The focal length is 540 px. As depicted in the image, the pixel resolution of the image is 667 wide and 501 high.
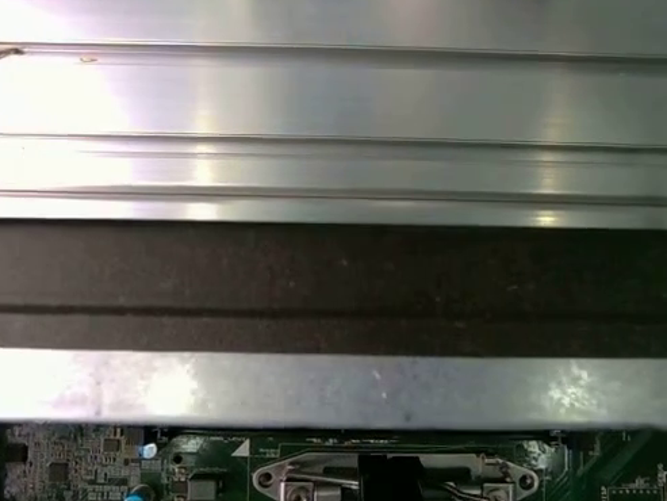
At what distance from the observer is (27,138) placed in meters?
0.245

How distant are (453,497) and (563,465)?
4.3cm

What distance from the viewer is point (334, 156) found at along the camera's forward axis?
0.248 m

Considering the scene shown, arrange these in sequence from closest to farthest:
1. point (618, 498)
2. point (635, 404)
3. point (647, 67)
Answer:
point (635, 404)
point (618, 498)
point (647, 67)

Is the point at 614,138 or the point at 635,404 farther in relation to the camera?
the point at 614,138

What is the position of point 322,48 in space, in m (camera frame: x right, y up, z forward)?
(-0.005, 0.091, 0.241)

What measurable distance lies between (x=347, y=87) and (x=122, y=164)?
0.357ft

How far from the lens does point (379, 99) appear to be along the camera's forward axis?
243 millimetres

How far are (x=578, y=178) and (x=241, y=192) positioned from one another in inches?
6.23

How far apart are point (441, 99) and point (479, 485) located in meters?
0.162

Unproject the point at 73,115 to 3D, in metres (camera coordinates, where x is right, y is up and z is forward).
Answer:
(-0.117, 0.061, 0.243)

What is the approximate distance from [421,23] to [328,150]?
7.1 cm

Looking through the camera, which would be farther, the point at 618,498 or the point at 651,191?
the point at 651,191

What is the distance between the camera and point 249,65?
24.3cm

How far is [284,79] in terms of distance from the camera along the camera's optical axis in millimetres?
243

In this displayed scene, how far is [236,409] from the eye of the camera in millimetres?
49

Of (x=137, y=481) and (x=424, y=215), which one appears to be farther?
(x=424, y=215)

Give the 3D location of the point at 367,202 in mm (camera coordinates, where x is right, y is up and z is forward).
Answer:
(16, 22, 251)

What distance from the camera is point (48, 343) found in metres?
0.049

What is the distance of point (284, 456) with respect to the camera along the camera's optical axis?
19.3 centimetres

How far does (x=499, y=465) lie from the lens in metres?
0.189

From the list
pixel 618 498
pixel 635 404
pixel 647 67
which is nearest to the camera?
pixel 635 404

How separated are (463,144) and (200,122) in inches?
4.75
